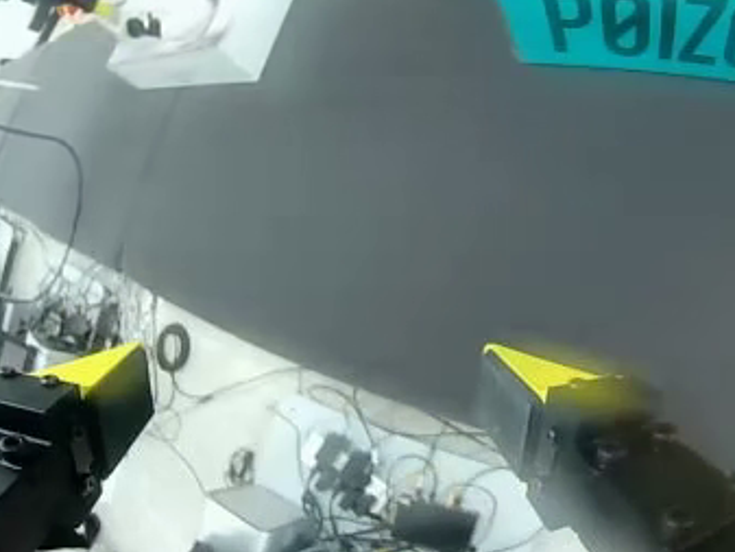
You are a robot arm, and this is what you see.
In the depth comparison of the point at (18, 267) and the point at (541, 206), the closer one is the point at (541, 206).
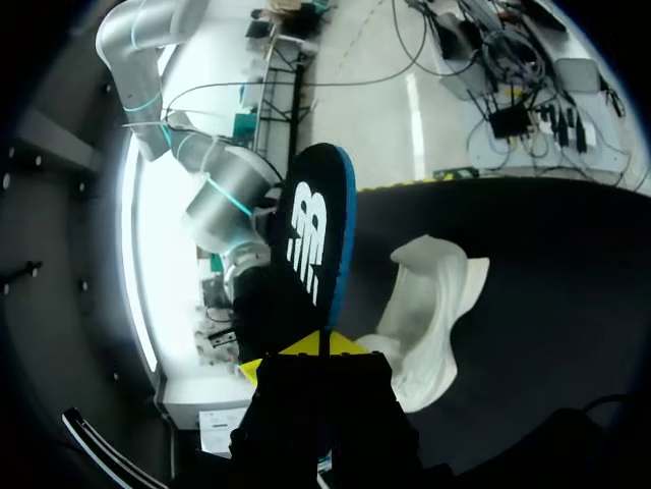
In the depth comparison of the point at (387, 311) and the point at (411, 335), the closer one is the point at (411, 335).
